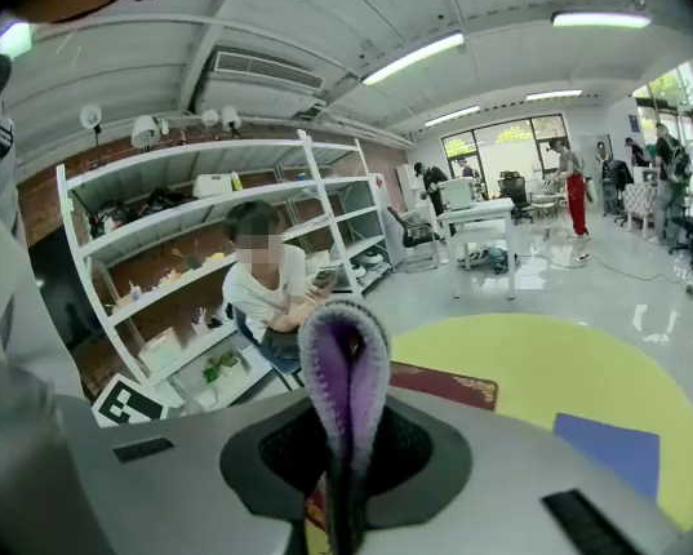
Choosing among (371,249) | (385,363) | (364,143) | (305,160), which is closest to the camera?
(385,363)

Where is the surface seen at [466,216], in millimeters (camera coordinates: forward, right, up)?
(1433, 995, 520)

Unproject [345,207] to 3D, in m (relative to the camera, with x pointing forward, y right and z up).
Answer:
(3.126, -0.023, 1.167)

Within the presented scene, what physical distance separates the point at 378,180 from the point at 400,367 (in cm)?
316.4

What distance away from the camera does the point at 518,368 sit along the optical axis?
0.227m

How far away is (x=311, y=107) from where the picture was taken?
220.2 centimetres

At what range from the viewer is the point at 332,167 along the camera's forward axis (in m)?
3.011

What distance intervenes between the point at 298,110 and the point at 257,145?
132.7 centimetres

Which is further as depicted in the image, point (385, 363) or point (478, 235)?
point (478, 235)

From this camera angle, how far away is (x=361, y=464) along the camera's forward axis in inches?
2.73

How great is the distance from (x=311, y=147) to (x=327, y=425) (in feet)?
8.035

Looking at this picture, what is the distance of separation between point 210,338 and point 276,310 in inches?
29.13

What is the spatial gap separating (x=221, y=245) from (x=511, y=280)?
2810 millimetres

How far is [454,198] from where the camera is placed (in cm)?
151.0

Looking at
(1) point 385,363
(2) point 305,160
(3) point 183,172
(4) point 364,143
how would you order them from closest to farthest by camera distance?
(1) point 385,363 < (3) point 183,172 < (2) point 305,160 < (4) point 364,143

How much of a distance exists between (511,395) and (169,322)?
216.4 cm

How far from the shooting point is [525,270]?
5.806ft

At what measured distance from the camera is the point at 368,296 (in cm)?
260.1

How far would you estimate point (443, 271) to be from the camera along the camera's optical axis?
8.202 feet

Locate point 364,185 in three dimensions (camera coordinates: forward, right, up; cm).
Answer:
(277.9, 26.8, 139.5)

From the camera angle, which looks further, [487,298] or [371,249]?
[371,249]

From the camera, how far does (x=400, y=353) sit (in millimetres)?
369

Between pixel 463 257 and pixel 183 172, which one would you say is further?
pixel 463 257
